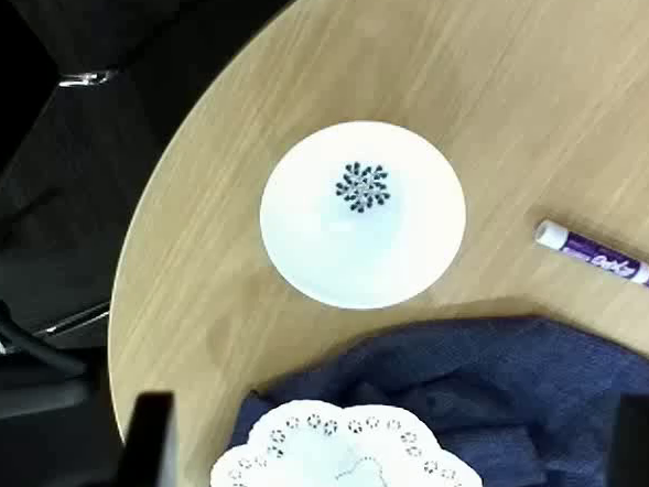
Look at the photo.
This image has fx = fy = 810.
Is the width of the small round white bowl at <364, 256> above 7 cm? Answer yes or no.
yes
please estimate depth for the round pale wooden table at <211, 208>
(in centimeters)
66.2 cm
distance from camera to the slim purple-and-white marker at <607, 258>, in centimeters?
62.1 cm
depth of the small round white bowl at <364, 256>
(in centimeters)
64.3 cm
